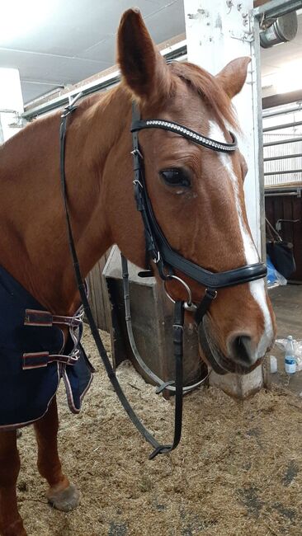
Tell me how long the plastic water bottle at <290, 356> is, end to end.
Approximately 0.23 metres
